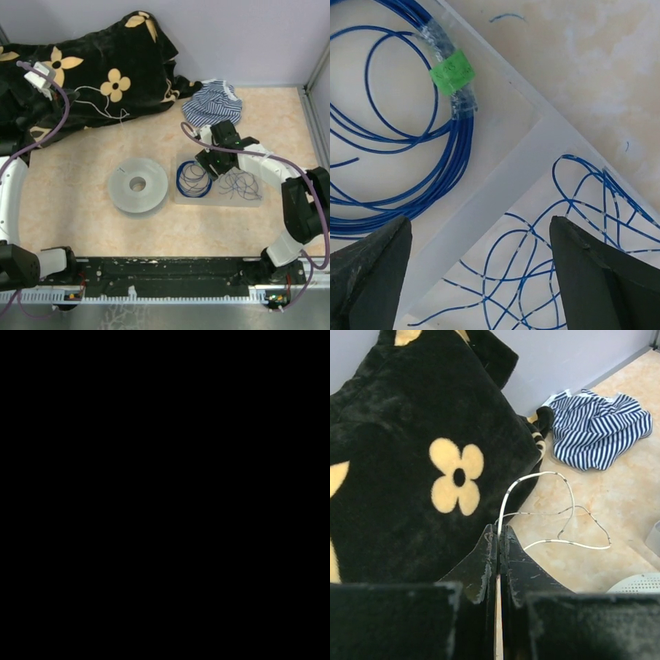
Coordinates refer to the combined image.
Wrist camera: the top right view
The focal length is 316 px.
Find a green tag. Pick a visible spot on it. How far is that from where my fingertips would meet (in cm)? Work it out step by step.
Where the fingertips would meet: pixel (481, 220), depth: about 14.9 cm
Green tag: pixel (453, 71), depth: about 15.8 cm
Forward = object depth - fingertip depth = 15.8 - 14.9 = 0.9 cm
Right of the fingertips: about -1.5 cm
Down from the fingertips: about -7.4 cm
Distance = sqrt(forward^2 + right^2 + down^2) = sqrt(0.9^2 + (-1.5)^2 + (-7.4)^2) = 7.6 cm
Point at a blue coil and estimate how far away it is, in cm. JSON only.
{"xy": [465, 145], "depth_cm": 18.0}
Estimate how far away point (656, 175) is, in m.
0.210
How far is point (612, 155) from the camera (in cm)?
20.2
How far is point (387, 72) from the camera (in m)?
0.167
